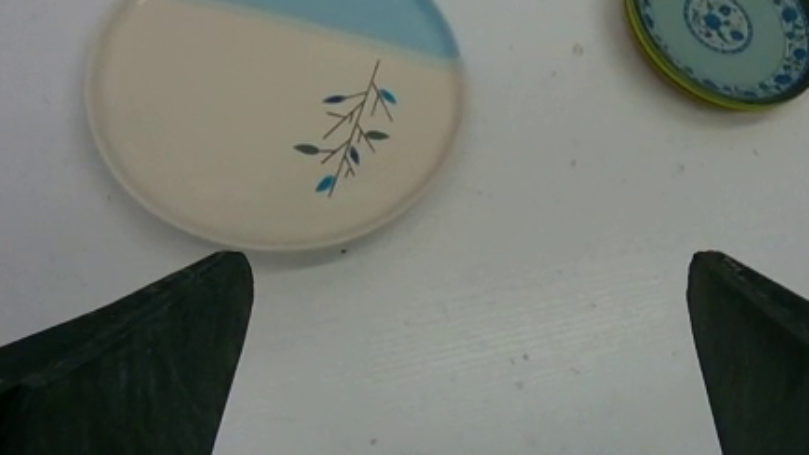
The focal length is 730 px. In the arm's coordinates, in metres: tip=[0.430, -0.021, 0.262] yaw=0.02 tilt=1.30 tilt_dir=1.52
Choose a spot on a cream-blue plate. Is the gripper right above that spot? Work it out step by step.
Cream-blue plate: pixel (276, 84)
Spot straight below the gripper: (376, 410)
Gap right in the picture ≈ -0.069 m
Gap up in the picture ≈ 0.183 m
Picture right, in the arm's axes = (cos(yaw), sin(yaw)) = (cos(0.02), sin(0.02)) = (1.000, 0.020)
Picture up, in the arm's axes = (-sin(yaw), cos(yaw)) = (-0.020, 1.000)
Move = gap right × picture right + gap up × picture up = -0.069 × (1.000, 0.020) + 0.183 × (-0.020, 1.000) = (-0.073, 0.182) m
New position = tip + move = (0.430, -0.021) + (-0.073, 0.182) = (0.357, 0.161) m
Distance to move = √((-0.073)² + 0.182²) = 0.196 m
Lined up (within 0.02 m)? 0.196 ≥ 0.02, so no
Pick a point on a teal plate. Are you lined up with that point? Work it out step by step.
Teal plate: pixel (726, 17)
Spot straight below the gripper: (376, 410)
Gap right in the picture ≈ 0.226 m
Gap up in the picture ≈ 0.266 m
Picture right, in the arm's axes = (cos(yaw), sin(yaw)) = (cos(0.02), sin(0.02)) = (1.000, 0.020)
Picture up, in the arm's axes = (-sin(yaw), cos(yaw)) = (-0.020, 1.000)
Move = gap right × picture right + gap up × picture up = 0.226 × (1.000, 0.020) + 0.266 × (-0.020, 1.000) = (0.221, 0.271) m
New position = tip + move = (0.430, -0.021) + (0.221, 0.271) = (0.651, 0.250) m
Distance to move = √(0.221² + 0.271²) = 0.350 m
Lined up (within 0.02 m)? 0.350 ≥ 0.02, so no
